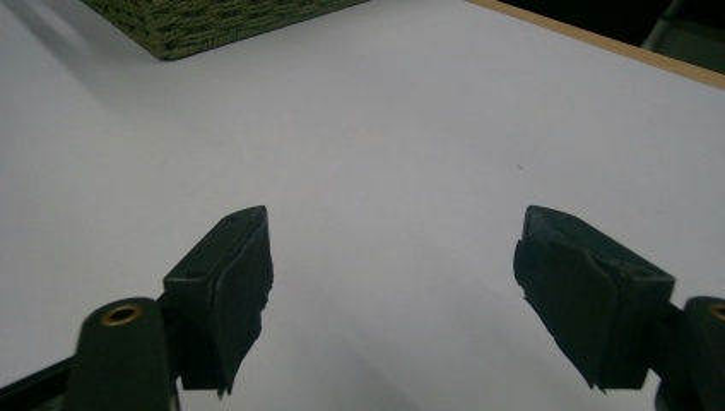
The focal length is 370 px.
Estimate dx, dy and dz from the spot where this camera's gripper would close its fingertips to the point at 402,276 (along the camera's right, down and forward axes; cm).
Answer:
(1.0, 2.6, 5.8)

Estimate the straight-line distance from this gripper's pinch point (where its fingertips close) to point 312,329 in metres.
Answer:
0.065

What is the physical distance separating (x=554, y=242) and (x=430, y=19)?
14.46 inches

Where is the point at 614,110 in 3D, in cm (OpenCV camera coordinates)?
(19.4, -7.3, 28.3)

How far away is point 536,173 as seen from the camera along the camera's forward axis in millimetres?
226

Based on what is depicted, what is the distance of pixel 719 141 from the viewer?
0.859 ft

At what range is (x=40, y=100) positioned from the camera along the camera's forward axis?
24.6cm

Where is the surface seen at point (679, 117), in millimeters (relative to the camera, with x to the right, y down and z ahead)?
(243, -67, 282)

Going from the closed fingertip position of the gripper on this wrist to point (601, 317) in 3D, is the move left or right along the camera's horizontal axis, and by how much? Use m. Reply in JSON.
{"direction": "right", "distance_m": 0.036}

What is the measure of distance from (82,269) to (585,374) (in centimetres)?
18.9

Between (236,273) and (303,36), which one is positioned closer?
(236,273)

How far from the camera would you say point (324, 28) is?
0.354 m

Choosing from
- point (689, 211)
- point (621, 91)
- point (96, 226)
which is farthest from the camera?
point (621, 91)

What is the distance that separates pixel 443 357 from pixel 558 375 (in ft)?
0.146

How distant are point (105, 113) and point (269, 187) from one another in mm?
132

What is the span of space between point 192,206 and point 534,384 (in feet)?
0.573

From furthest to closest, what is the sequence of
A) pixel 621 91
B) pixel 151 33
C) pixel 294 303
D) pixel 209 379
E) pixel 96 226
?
pixel 621 91
pixel 151 33
pixel 96 226
pixel 294 303
pixel 209 379

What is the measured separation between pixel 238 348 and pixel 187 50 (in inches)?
11.58

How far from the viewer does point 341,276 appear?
168mm

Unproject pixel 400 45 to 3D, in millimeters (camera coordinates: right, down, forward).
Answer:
(36, -145, 338)

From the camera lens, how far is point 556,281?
0.082 metres

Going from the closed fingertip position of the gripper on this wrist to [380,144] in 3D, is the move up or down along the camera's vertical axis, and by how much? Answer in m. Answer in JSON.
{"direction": "up", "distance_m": 0.045}

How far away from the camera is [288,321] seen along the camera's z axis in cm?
15.2

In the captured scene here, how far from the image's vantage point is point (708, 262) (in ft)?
0.610

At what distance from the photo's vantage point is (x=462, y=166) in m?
0.226

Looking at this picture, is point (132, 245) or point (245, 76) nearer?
point (132, 245)

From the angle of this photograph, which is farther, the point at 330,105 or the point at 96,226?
the point at 330,105
